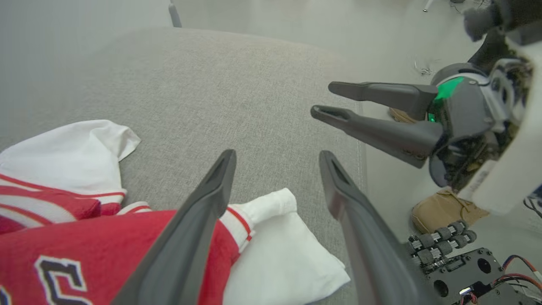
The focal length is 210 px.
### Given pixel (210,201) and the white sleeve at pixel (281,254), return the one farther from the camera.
The white sleeve at pixel (281,254)

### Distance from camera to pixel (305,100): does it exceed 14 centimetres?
Yes

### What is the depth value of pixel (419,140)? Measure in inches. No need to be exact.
Approx. 5 inches

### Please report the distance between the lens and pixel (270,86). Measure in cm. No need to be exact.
Approx. 31 centimetres

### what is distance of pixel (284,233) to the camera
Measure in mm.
Approx. 181 millimetres

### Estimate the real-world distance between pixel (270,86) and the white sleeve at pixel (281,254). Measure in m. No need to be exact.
Approx. 0.23 metres

